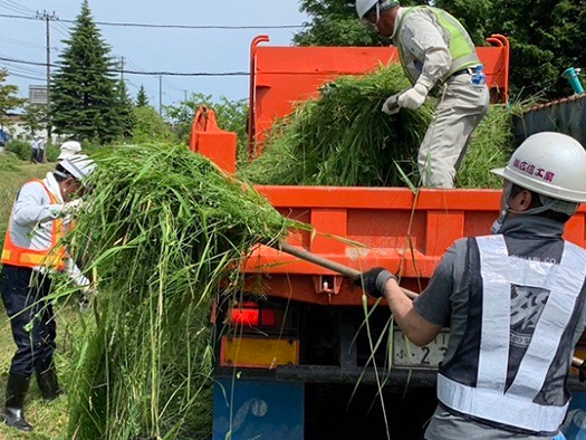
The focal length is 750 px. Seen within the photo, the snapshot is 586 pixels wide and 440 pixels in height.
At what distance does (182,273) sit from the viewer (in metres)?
2.52

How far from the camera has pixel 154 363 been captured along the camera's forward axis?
2504 millimetres

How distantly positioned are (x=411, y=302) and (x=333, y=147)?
2540mm

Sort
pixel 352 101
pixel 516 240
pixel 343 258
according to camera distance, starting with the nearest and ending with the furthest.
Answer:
pixel 516 240
pixel 343 258
pixel 352 101

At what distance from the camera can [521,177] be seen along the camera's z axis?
2.18 m

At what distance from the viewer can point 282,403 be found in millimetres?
3783

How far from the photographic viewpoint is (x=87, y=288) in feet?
8.41

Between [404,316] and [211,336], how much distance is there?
144 centimetres

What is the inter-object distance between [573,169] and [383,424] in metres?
3.01

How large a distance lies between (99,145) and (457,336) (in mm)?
1579

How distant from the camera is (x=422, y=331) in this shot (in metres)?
2.27

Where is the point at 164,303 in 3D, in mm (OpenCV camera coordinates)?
(-443, 287, 2562)

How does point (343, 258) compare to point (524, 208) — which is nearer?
point (524, 208)

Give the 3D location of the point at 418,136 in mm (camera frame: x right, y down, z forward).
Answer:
(789, -525, 4836)

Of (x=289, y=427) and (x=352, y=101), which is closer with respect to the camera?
(x=289, y=427)

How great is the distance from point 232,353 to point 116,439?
3.33 ft

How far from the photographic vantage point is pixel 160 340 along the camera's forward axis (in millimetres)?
2542

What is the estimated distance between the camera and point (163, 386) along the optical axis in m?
2.75

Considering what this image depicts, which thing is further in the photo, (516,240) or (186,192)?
(186,192)

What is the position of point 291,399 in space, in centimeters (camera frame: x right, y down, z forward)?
(-1, 91, 377)

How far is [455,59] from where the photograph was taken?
4.56 m

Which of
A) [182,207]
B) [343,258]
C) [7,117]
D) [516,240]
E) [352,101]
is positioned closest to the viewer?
[516,240]

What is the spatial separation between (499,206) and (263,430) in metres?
1.61
